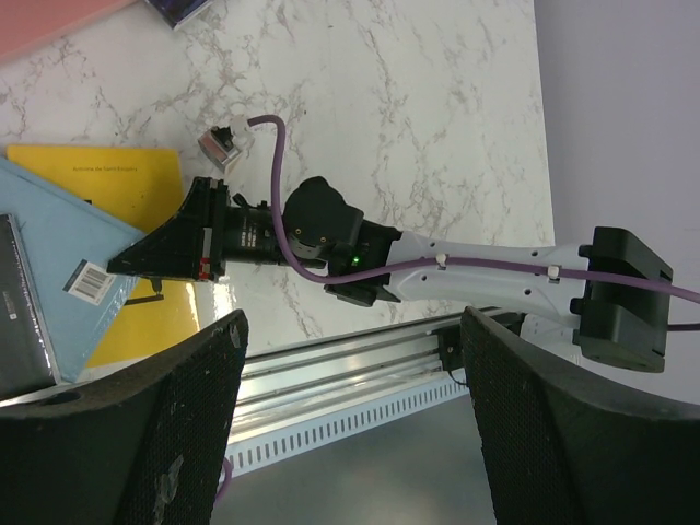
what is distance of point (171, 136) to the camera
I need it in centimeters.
47.7
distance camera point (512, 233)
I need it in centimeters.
80.8
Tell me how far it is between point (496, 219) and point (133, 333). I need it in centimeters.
61.4
